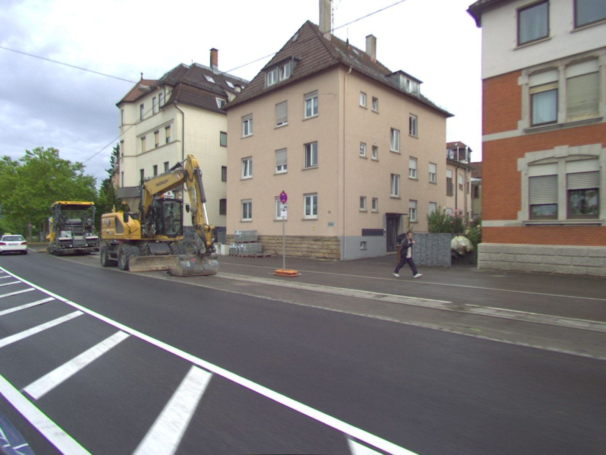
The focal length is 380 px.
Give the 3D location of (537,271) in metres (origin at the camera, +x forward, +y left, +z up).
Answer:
(13.33, -8.06, -1.48)

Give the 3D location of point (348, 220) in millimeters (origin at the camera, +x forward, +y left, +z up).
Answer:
(20097, -2401, 378)

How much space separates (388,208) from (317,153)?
536 cm

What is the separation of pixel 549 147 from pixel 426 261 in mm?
5991

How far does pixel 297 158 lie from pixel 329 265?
6390 millimetres

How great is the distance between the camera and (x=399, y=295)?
33.0 ft

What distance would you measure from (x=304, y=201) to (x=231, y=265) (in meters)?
5.42

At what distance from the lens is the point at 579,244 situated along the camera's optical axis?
12.6 m

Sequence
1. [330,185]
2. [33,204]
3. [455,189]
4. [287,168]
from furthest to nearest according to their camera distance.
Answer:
[33,204]
[455,189]
[287,168]
[330,185]

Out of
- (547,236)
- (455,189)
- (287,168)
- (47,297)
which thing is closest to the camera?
(47,297)

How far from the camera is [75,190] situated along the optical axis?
2133 inches

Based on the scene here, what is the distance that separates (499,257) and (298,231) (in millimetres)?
10579

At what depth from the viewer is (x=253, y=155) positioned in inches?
967

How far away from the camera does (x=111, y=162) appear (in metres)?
77.9

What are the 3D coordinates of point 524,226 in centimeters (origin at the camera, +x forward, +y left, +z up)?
(1370, -784, 4)

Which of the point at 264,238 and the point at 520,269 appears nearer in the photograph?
the point at 520,269

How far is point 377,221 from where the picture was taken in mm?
22028

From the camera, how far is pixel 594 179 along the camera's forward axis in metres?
12.5

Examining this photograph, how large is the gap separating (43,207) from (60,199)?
223cm

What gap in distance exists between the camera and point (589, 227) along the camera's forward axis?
40.7ft

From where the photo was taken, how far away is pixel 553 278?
1287 centimetres

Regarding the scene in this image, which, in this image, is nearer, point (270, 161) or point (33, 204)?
point (270, 161)

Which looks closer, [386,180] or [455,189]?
[386,180]
